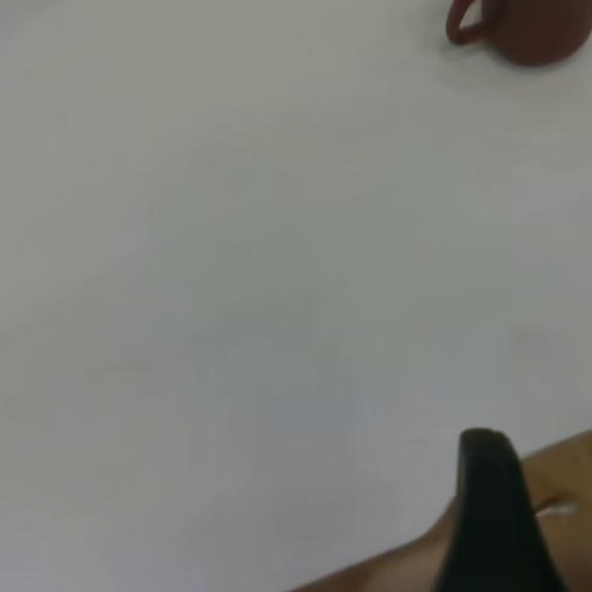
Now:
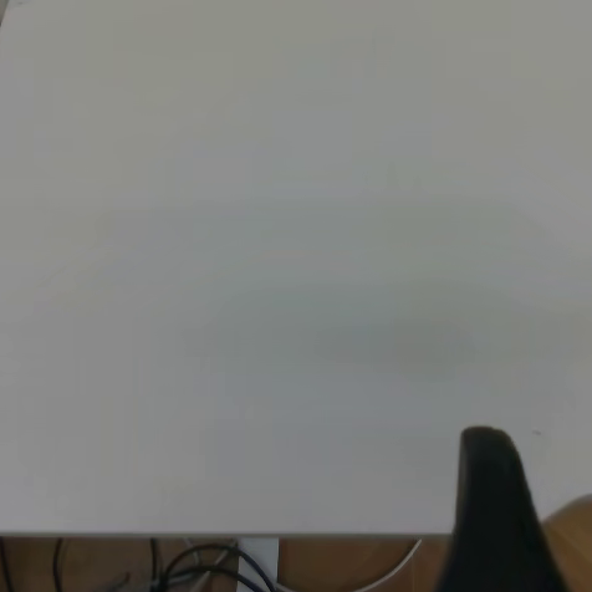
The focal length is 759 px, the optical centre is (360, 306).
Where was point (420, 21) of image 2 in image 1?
[184, 78]
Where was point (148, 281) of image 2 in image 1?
[17, 428]
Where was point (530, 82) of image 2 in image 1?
[305, 111]
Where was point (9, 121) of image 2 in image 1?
out of view
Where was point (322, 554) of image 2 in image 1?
hidden
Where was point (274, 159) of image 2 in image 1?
[94, 263]
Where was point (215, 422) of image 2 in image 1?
[134, 537]
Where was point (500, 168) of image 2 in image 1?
[307, 204]
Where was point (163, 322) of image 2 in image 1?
[48, 462]
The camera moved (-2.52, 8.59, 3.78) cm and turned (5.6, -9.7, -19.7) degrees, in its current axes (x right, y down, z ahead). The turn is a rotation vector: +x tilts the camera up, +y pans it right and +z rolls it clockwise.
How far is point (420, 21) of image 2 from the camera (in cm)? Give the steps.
Match in image 1: (184, 78)
Lens distortion: small
Corrected for the turn = (184, 78) rotated by (-5.6, 9.7, 19.7) degrees = (386, 136)
Disparity in y = 136 − 21 = 115 px
Pixels from centre = 136 − 306 = -170 px
Depth = (focal length × move down − pixels from centre × move ahead) / disparity = (759 × 8.59 − (-170) × 3.78) / 115 = (6519.81 − (-642.6)) / 115 = 7162.41 / 115 = 62.3 cm
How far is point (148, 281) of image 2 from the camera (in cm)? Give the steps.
Match in image 1: (17, 428)
Lens distortion: small
Corrected for the turn = (17, 428) rotated by (-5.6, 9.7, 19.7) degrees = (125, 397)
Disparity in y = 397 − 281 = 116 px
Pixels from centre = 397 − 306 = 91 px
Depth = (focal length × move down − pixels from centre × move ahead) / disparity = (759 × 8.59 − 91 × 3.78) / 116 = (6519.81 − 343.98) / 116 = 6175.83 / 116 = 53.2 cm
